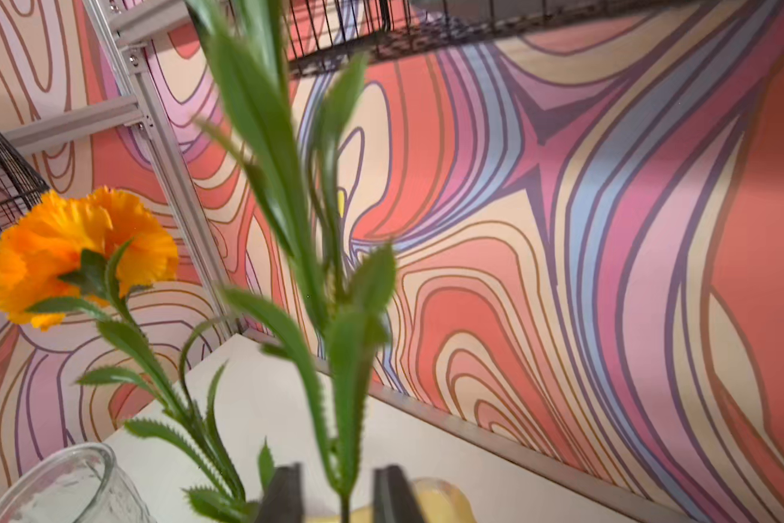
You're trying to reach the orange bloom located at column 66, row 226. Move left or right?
Left
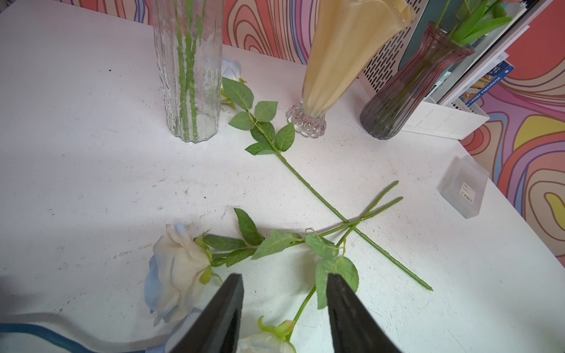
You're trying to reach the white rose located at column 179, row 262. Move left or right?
Left
